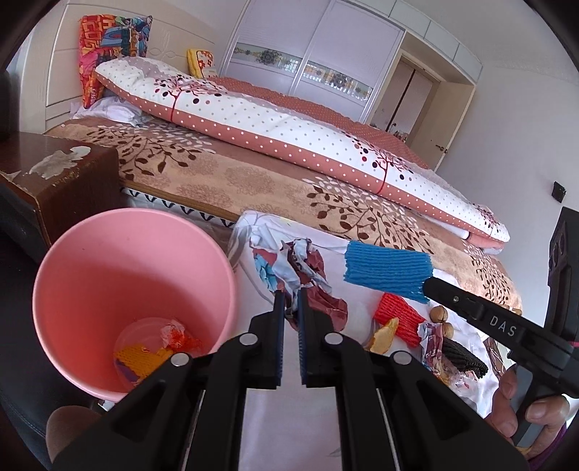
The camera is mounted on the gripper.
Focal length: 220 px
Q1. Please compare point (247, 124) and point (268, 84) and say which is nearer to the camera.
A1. Point (247, 124)

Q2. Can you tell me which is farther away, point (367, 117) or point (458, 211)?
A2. Point (367, 117)

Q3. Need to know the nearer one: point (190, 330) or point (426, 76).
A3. Point (190, 330)

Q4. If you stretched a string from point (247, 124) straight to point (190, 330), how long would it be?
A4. 0.48m

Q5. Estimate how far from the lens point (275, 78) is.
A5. 2.02m

